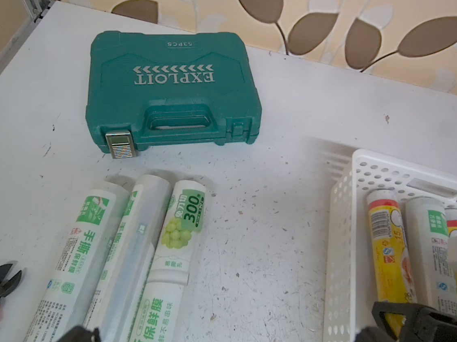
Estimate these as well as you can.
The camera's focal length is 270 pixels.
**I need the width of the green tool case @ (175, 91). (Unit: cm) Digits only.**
24.0

